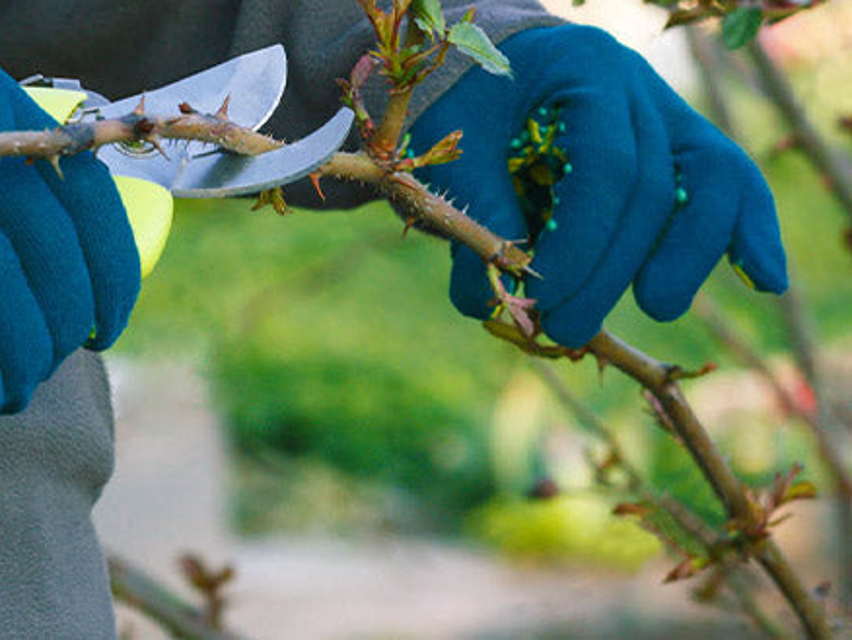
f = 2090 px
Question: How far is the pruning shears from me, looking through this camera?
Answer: 29.2 in.

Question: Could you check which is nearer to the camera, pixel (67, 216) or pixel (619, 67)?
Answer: Pixel (67, 216).

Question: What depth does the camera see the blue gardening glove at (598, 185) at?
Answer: 30.9 in.

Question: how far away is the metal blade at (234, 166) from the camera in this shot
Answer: 29.0 in.

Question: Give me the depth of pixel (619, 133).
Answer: 31.2 in.

